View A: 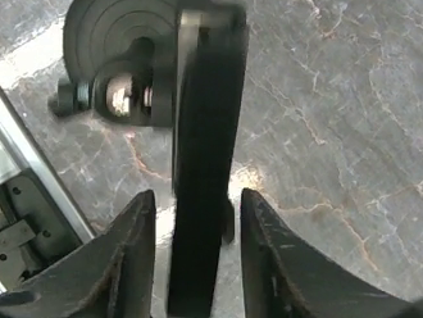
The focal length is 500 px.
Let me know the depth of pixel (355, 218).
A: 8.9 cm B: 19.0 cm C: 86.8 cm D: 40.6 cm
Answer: D
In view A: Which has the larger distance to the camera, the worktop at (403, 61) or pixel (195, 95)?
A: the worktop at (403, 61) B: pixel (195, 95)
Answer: A
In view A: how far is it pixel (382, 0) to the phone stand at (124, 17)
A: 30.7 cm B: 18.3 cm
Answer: B
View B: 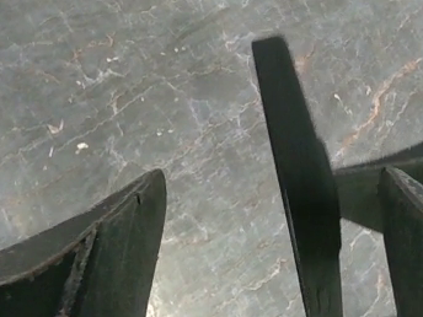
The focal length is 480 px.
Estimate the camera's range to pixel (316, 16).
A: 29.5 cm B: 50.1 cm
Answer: B
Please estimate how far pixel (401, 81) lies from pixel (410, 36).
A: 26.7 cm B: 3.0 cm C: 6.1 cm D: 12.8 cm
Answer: C
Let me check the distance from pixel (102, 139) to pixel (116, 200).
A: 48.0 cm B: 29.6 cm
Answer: B
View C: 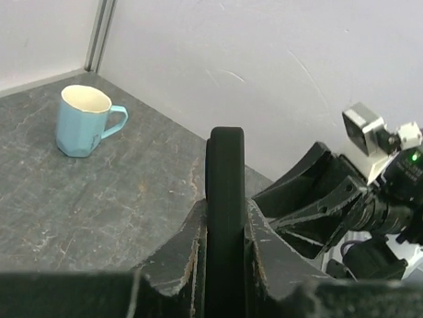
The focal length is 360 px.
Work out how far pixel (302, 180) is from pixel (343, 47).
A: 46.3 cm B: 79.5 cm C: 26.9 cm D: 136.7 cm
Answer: A
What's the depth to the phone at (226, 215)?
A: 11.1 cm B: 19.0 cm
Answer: A
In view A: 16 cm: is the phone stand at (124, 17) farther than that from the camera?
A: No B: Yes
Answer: B
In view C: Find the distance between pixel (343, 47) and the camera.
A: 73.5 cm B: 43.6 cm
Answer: A
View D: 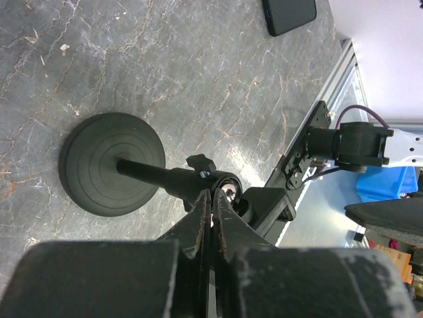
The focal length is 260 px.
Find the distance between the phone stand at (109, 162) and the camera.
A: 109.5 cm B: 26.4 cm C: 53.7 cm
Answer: B
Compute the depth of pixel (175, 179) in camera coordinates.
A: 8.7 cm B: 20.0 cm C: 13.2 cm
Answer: B
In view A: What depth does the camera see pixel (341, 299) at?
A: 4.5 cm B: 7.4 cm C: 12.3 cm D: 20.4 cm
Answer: B
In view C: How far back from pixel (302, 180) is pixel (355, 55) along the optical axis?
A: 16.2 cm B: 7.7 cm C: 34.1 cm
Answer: C
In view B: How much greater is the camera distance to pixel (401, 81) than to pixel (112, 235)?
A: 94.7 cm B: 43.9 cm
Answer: B
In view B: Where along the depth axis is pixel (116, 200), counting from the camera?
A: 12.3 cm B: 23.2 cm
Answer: A
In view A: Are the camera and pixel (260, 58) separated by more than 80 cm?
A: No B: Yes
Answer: A
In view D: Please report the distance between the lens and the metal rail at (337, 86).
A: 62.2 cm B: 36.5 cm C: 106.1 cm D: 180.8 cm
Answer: A
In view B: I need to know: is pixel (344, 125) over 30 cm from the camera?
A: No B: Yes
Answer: B
